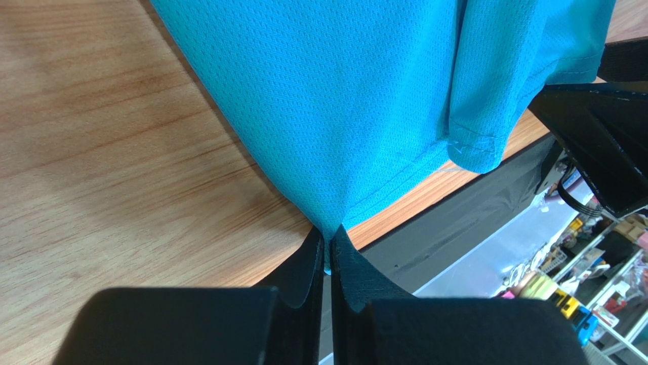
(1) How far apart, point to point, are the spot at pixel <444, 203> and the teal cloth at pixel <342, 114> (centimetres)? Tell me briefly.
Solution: Somewhere around 13.4 cm.
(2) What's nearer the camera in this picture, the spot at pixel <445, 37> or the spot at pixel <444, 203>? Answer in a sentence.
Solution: The spot at pixel <445, 37> is closer to the camera.
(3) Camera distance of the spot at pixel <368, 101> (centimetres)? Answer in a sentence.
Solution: I'd say 11.5 cm.
